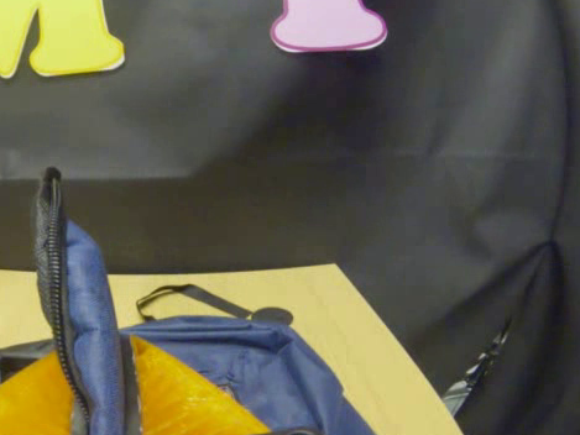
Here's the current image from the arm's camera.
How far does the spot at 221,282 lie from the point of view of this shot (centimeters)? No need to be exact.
Maybe 64 cm.
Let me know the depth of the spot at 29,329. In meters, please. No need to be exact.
Maybe 0.42 m.
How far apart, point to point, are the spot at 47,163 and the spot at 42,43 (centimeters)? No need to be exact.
Close to 21 cm.
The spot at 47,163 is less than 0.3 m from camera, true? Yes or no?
no
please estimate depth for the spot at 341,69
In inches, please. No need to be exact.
The camera is 21 in from the spot at 341,69.
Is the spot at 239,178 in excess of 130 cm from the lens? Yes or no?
no
